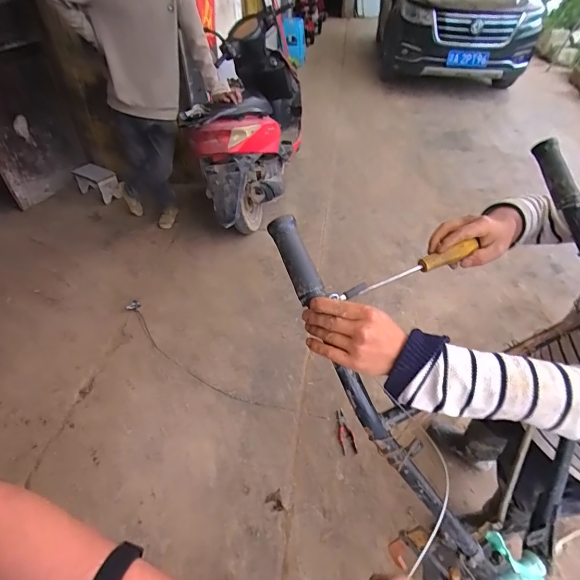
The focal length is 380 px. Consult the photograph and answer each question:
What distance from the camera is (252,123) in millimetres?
2443

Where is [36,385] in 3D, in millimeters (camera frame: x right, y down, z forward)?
(-1145, 431, 1705)

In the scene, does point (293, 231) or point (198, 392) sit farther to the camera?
point (198, 392)

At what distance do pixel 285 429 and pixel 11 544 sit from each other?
133.9cm

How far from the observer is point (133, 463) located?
1491mm

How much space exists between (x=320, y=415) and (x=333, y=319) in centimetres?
128.3

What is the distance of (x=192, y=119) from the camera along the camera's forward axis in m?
2.152

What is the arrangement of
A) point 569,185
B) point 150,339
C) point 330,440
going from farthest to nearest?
point 150,339 → point 330,440 → point 569,185

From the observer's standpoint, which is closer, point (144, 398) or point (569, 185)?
point (569, 185)

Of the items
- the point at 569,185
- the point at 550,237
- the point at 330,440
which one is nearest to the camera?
the point at 569,185

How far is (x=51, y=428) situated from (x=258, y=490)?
911mm

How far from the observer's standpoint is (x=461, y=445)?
146.7 cm

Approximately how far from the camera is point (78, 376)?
1.760 metres

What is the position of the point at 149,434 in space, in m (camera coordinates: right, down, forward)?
(-0.585, 0.600, 1.569)

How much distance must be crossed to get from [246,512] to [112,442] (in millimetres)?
627

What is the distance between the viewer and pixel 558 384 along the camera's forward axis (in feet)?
1.361

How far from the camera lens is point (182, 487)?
56.35 inches

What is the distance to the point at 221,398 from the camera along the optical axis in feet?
5.522

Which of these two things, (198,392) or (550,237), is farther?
(198,392)

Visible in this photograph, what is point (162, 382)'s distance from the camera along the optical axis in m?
1.725

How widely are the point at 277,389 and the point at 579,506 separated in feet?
3.717

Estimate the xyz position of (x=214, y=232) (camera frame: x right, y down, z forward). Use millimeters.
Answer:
(-537, -408, 2670)

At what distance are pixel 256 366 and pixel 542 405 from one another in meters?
1.495
